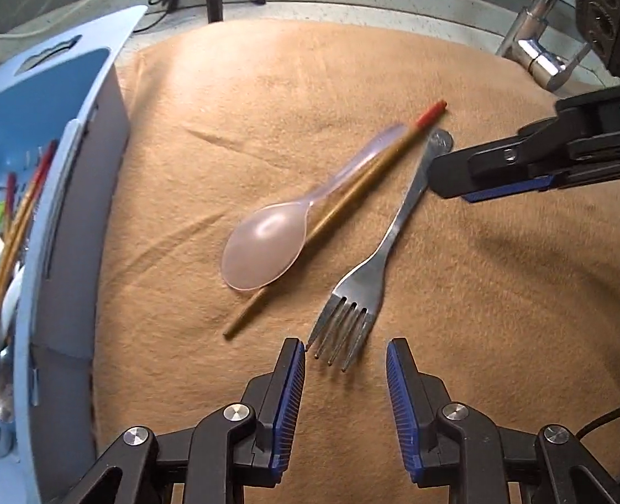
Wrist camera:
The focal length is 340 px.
pixel of the red-tipped wooden chopstick = 348,195
pixel of the tan cloth = 490,335
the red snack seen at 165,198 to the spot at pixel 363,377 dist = Red snack not found.
the spot at pixel 616,195 z-depth = 0.215 m.
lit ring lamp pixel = Not in frame.
lens-to-spot at pixel 331,429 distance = 0.135 m.
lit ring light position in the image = Not visible.
